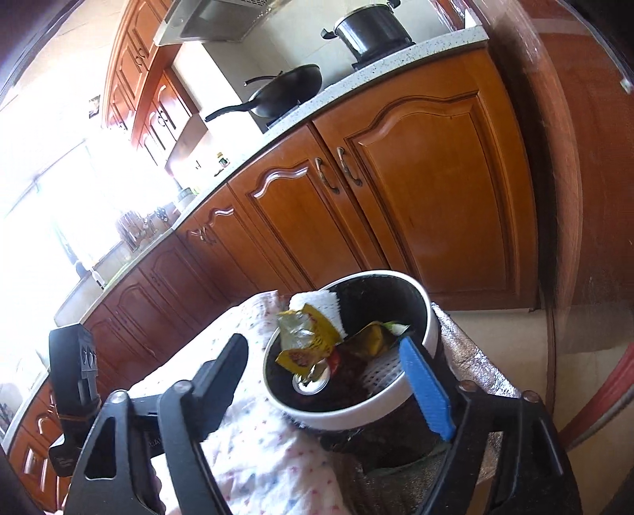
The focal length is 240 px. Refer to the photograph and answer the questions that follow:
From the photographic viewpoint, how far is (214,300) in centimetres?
146.9

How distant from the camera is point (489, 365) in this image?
1.123 feet

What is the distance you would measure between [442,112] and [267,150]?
45.4cm

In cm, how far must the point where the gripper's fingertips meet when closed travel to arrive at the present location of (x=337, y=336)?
11.9

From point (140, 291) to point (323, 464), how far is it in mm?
1452

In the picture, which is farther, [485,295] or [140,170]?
[140,170]

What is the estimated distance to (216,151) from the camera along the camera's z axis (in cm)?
138.2

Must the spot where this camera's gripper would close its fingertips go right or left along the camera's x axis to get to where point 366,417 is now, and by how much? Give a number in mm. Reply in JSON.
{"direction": "right", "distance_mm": 33}

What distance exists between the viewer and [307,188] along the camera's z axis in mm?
632

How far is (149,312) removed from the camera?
117.9 centimetres

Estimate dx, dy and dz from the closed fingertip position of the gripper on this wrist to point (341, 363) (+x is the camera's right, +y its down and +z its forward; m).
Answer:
(0.018, 0.052, 0.095)

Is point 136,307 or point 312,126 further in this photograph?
point 136,307

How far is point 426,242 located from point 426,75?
393 mm

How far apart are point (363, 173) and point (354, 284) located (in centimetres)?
32.9

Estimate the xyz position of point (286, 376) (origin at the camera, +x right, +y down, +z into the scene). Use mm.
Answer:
(-40, 116, 254)

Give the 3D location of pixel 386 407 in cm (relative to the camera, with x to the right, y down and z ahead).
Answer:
(4.9, 10.2, 15.9)

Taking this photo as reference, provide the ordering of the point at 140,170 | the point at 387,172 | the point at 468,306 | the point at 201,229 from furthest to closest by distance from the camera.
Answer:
the point at 140,170 > the point at 201,229 > the point at 468,306 > the point at 387,172

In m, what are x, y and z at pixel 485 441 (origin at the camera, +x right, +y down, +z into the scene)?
(0.053, 0.054, 0.050)

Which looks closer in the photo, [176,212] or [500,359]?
[500,359]

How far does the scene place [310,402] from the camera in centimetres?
20.8

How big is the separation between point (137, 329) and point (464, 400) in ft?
5.201

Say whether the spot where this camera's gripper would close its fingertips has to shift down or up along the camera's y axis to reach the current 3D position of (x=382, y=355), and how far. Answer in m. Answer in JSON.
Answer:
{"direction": "down", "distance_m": 0.041}

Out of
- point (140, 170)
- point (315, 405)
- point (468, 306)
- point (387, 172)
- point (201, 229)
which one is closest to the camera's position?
point (315, 405)

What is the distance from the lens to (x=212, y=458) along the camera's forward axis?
0.659 feet

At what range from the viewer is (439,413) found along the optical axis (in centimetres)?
7.3

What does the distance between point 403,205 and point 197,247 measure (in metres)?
1.178

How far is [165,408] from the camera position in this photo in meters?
0.066
